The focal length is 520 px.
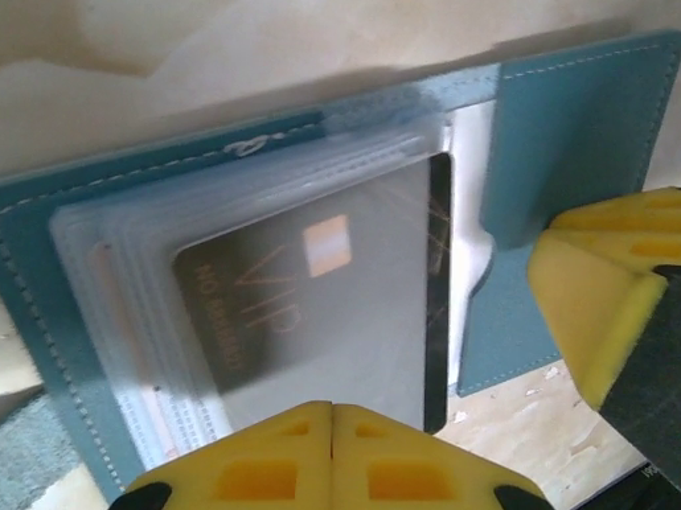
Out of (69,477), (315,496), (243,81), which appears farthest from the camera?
(69,477)

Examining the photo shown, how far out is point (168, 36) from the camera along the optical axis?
0.077 meters

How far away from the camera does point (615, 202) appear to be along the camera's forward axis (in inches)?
5.58

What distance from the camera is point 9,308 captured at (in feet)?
0.274

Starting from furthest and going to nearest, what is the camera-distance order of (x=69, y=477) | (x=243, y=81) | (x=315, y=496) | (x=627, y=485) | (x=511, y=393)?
(x=627, y=485) > (x=511, y=393) > (x=69, y=477) > (x=243, y=81) > (x=315, y=496)

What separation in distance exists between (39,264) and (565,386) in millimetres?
207

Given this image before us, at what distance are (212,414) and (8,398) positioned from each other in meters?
0.039

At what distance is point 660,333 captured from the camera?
0.103 metres

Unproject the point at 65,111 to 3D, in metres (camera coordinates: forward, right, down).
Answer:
(0.075, -0.040, -0.021)

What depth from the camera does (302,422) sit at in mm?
84

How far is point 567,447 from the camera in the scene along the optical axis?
0.262 meters

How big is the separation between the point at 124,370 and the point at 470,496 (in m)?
0.067

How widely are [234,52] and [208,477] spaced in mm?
64

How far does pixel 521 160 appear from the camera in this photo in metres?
0.129

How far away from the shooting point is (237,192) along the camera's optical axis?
9.2cm

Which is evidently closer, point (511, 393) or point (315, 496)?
point (315, 496)

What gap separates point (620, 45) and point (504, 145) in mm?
38

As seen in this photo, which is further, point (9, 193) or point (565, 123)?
point (565, 123)

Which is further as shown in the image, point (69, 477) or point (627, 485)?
point (627, 485)

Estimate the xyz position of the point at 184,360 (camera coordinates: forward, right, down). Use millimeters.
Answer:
(103, -31, 21)

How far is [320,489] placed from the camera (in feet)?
0.212

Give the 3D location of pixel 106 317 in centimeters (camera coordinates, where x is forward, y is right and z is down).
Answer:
(9.1, -4.2, 1.1)

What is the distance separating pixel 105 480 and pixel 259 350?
0.143ft
